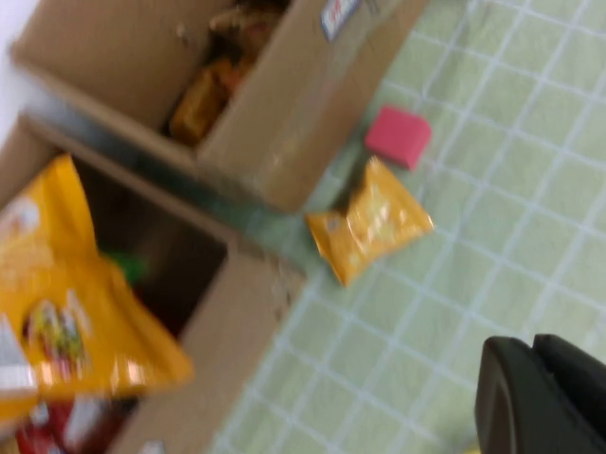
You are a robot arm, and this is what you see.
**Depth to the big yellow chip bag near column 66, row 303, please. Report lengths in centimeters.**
About 33.1 centimetres.

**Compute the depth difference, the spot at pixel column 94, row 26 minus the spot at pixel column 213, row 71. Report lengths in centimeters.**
About -9.1 centimetres.

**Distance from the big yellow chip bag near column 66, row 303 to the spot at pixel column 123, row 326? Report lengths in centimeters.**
About 3.5 centimetres.

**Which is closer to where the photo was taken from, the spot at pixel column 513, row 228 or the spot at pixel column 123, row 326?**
The spot at pixel column 123, row 326.

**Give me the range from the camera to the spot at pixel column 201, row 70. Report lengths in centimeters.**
About 54.0 centimetres.

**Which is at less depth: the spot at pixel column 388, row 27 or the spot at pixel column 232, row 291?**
The spot at pixel column 232, row 291.

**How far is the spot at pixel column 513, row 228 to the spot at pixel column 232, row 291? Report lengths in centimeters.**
About 22.8 centimetres.

